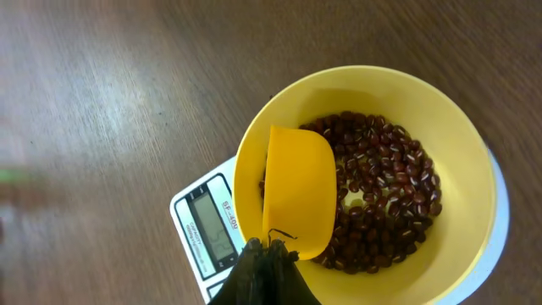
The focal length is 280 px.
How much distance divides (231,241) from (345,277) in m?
0.090

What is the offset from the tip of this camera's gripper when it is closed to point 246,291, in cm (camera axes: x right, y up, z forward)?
(-0.5, 0.4, -3.5)

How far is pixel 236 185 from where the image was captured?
0.154 meters

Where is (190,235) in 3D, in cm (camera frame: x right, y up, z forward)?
(-6.4, -6.8, 22.4)

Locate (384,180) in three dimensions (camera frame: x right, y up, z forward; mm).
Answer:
(69, -17, 164)

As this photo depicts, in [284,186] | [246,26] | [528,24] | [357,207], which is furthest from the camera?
[246,26]

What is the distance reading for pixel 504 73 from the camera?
19.4cm

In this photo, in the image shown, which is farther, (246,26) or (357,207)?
(246,26)

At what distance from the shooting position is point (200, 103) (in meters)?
0.263

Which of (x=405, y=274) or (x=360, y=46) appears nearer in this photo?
(x=405, y=274)

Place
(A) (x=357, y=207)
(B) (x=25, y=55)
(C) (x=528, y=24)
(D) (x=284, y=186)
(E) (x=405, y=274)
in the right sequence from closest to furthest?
(D) (x=284, y=186) < (E) (x=405, y=274) < (A) (x=357, y=207) < (C) (x=528, y=24) < (B) (x=25, y=55)

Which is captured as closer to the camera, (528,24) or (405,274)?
(405,274)

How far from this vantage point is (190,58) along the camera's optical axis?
27.5 centimetres

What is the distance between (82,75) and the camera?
0.316m

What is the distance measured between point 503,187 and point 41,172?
1.380 ft

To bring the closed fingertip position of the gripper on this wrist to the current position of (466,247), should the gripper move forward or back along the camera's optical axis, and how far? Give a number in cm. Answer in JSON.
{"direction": "forward", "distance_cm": 2.2}

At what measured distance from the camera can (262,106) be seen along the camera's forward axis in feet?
0.799

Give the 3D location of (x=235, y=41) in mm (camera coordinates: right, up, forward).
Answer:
(-32, 107, 264)

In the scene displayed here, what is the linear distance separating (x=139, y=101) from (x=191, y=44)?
0.080m

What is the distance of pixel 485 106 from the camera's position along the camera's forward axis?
194mm

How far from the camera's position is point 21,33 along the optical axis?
363mm

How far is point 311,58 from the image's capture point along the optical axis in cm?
23.8

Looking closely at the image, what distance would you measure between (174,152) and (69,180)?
132 mm

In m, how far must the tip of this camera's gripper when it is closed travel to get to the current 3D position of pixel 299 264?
0.071

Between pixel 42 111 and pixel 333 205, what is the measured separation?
1.222ft

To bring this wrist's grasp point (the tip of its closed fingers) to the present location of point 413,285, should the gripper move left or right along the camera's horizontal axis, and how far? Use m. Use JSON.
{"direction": "right", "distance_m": 0.067}
